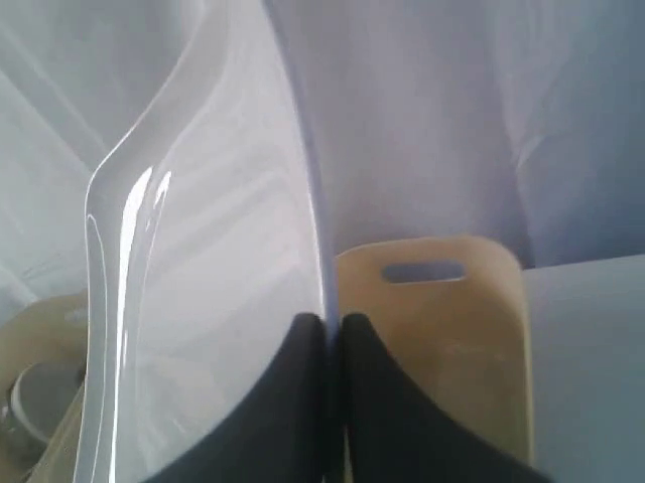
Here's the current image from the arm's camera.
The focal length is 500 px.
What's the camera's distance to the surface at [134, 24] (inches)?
Roughly 20.2 in from the viewpoint.
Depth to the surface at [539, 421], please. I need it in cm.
It's roughly 43.0 cm from the lens.
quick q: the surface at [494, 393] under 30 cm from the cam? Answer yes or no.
No
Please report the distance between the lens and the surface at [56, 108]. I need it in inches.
I'd say 23.4 in.
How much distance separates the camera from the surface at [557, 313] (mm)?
I'd say 498 mm.
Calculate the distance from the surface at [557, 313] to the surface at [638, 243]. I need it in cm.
About 15.4 cm.
